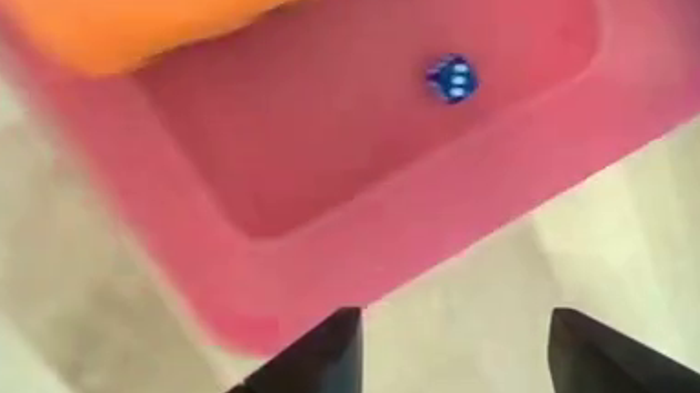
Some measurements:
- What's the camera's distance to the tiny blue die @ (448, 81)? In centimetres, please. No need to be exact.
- 22 cm.
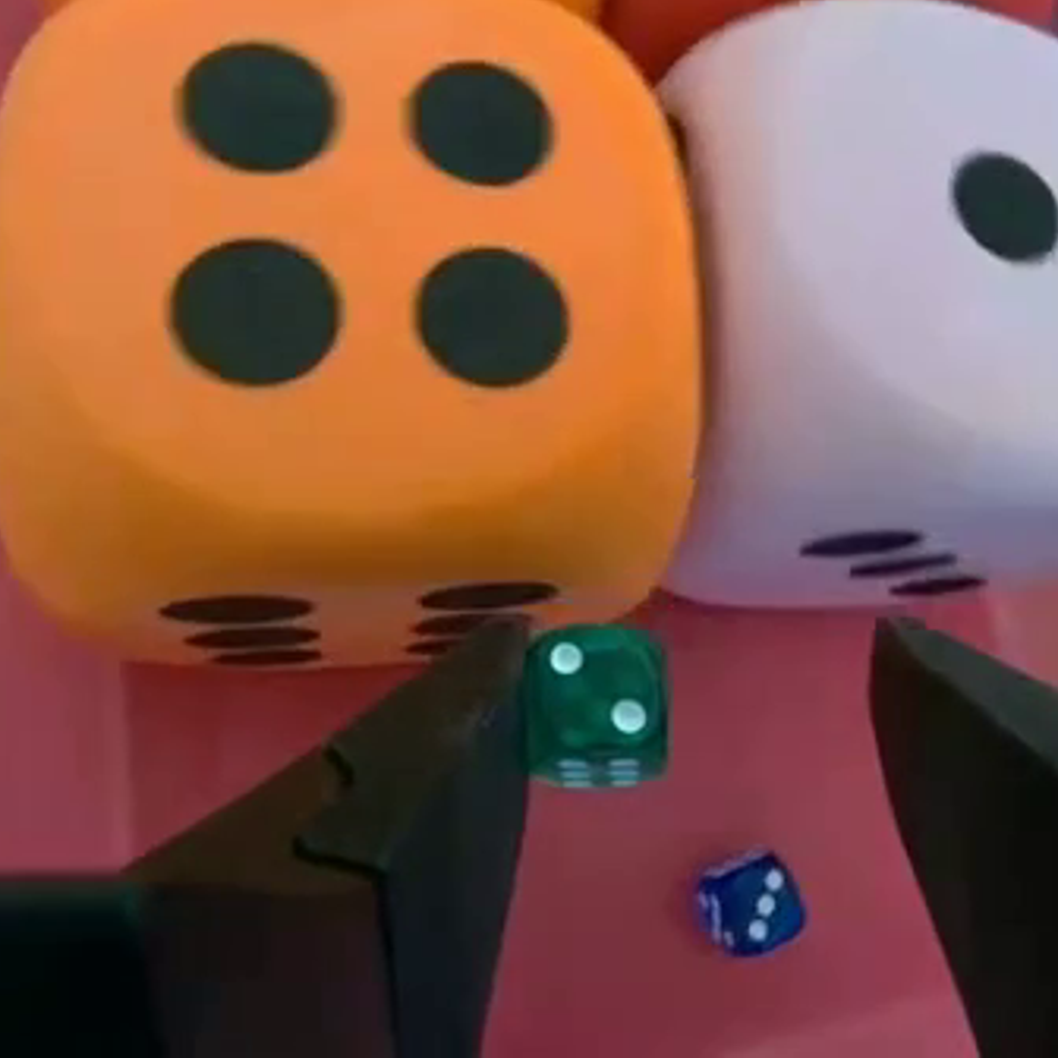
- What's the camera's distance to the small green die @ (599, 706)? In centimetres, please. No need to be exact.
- 10 cm.
